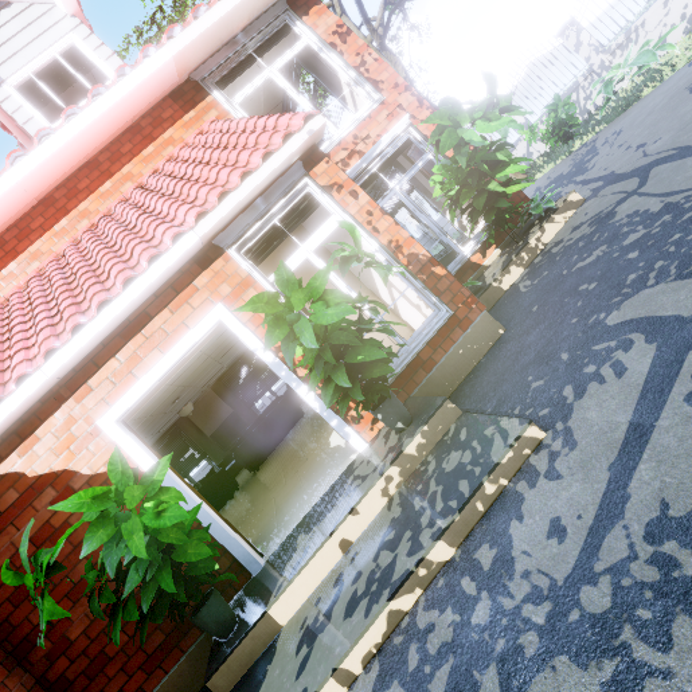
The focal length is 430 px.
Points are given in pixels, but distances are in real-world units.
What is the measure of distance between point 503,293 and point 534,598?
5034 millimetres

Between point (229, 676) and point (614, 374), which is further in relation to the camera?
point (229, 676)

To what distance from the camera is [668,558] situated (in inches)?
70.1

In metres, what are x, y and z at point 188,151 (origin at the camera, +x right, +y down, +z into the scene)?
(-2.36, -2.92, 6.18)

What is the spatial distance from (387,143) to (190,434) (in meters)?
12.5

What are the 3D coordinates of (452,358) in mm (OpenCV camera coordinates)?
(1204, 130, 5066)

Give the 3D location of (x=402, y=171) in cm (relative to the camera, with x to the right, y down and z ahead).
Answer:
(124, -392, 963)

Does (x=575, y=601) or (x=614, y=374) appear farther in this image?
(x=614, y=374)

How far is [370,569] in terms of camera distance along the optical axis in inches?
123

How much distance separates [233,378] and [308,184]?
12214 millimetres

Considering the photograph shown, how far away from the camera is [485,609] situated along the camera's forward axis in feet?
7.45

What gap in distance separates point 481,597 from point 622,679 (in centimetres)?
82

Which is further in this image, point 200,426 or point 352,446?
point 200,426

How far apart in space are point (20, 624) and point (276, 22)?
922cm

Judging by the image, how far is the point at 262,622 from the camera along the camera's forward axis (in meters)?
3.47

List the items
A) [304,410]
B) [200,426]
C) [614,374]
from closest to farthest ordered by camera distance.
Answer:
[614,374] < [304,410] < [200,426]

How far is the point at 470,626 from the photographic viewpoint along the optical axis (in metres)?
2.26

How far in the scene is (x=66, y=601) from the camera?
405cm

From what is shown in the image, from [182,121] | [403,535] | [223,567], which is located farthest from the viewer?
[182,121]

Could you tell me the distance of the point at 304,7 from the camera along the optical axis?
7485 mm

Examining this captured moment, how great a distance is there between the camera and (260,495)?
762cm

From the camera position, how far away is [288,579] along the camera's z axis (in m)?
3.59

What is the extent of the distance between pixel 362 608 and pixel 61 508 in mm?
2086
